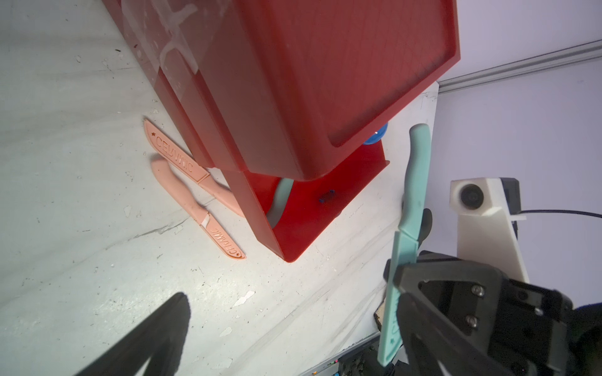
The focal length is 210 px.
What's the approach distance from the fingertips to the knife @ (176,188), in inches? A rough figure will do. 6in.
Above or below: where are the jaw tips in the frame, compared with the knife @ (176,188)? Below.
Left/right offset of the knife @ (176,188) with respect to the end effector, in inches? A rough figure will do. Left 6in.
